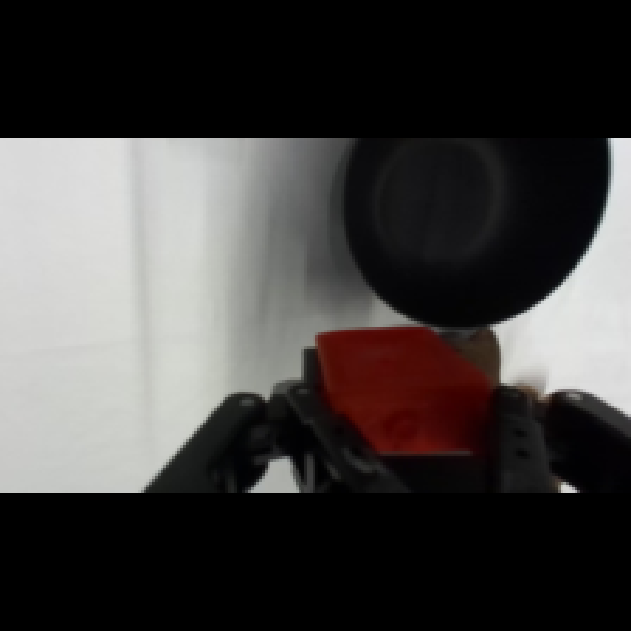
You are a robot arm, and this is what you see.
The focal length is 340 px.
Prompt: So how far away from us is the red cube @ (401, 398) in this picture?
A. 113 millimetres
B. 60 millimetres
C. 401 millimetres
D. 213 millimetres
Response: A

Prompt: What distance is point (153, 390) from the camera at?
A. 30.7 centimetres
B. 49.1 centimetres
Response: A

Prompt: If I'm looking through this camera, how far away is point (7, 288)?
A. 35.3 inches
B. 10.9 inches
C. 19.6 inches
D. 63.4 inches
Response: B

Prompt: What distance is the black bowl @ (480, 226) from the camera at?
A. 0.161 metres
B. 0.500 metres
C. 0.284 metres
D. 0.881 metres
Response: C

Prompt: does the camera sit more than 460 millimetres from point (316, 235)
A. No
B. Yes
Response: A

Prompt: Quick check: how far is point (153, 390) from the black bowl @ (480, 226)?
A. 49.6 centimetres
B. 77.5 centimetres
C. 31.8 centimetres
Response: C

